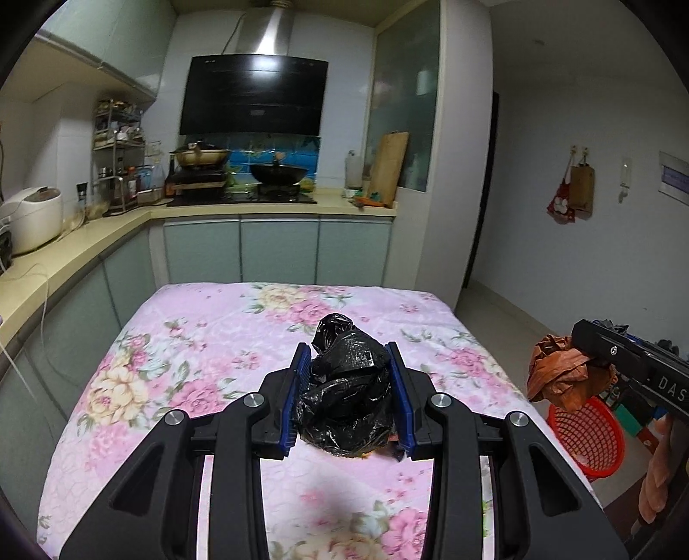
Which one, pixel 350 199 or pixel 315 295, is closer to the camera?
pixel 315 295

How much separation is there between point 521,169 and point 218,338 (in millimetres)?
2476

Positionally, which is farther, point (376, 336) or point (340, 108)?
point (340, 108)

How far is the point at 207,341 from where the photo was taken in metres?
0.37

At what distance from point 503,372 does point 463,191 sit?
0.93 metres

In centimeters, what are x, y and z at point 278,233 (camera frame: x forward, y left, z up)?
(115.0, 29.3, 23.6)

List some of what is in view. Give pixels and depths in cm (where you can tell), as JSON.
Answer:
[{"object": "crumpled black plastic bag", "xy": [347, 388], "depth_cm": 9.5}, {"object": "pink floral table", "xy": [194, 345], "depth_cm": 35.6}, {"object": "red basket", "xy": [590, 435]}]

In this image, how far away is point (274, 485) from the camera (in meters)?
0.20

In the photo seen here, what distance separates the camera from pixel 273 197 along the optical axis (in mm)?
1255

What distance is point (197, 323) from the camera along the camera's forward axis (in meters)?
0.40

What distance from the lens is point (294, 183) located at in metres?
1.34

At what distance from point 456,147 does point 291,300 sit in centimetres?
95.5

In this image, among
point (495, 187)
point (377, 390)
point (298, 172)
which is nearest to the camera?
point (377, 390)

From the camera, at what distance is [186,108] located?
105.0 cm

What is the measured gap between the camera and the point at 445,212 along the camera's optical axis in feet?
3.51

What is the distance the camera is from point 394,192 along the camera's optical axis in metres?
1.26

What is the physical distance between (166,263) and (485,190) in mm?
2538

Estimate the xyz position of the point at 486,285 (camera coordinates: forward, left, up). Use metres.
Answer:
(2.363, -1.404, 0.007)
